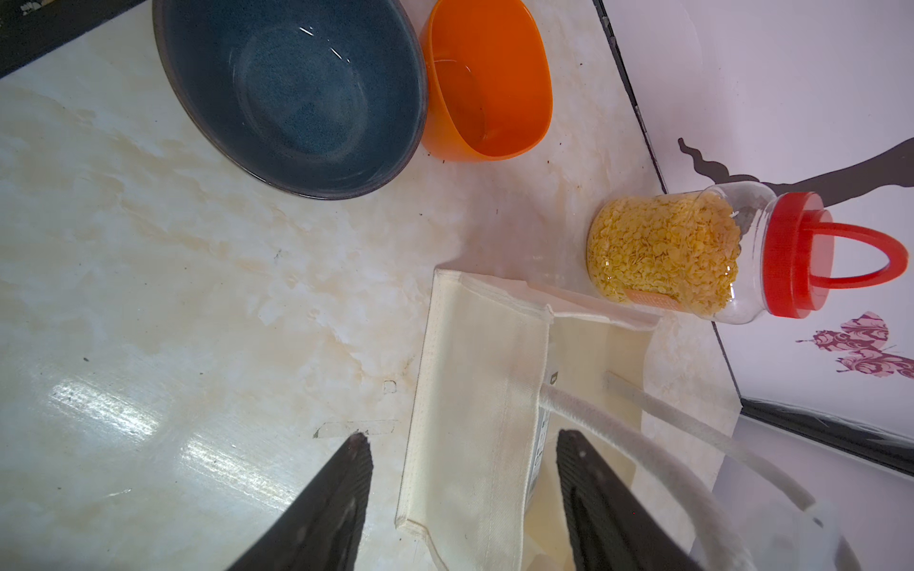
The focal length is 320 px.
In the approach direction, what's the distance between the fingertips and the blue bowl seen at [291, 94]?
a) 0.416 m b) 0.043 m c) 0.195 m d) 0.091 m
c
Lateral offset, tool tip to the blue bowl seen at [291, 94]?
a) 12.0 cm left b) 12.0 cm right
a
